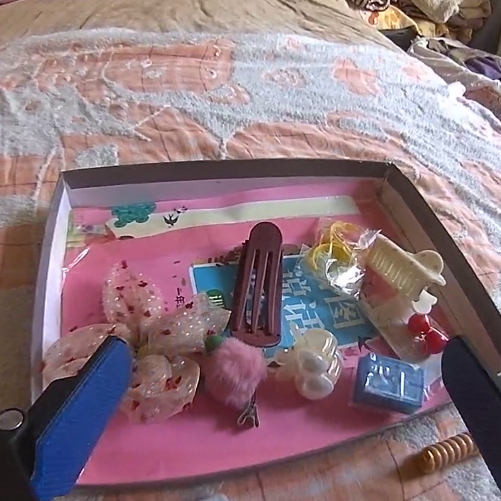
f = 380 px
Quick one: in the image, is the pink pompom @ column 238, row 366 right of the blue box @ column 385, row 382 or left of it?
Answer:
left
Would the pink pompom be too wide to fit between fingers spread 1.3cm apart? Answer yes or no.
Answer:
yes
